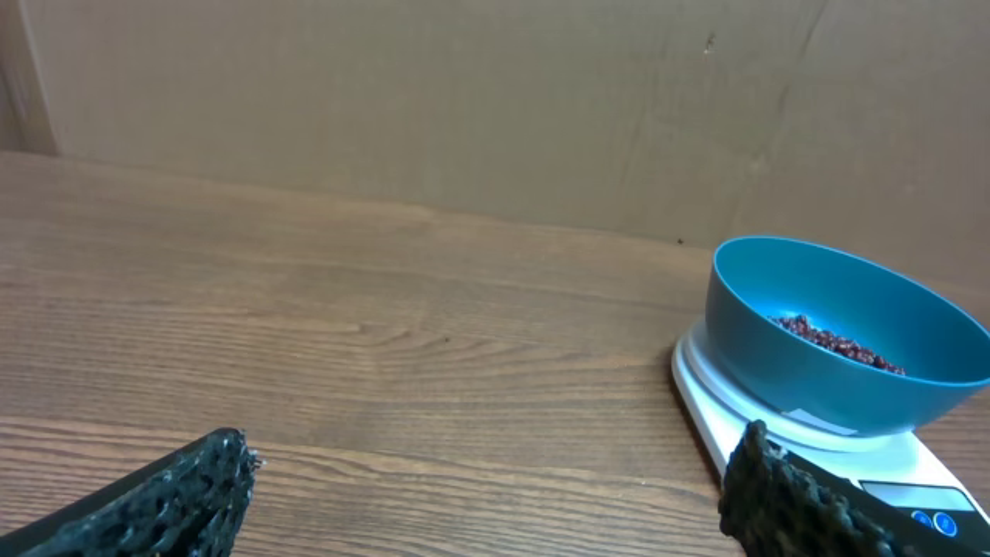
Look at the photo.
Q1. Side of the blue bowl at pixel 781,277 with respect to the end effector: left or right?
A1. Right.

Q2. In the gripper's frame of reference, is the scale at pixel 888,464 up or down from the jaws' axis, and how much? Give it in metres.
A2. 0.170 metres down.

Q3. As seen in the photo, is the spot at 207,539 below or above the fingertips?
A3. Below.

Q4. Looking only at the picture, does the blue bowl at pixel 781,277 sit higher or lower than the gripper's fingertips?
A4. Higher.

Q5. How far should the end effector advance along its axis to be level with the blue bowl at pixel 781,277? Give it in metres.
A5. 0.294 metres.

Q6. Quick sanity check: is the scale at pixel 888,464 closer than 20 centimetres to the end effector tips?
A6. No.

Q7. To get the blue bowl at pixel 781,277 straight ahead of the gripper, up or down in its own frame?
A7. Down.

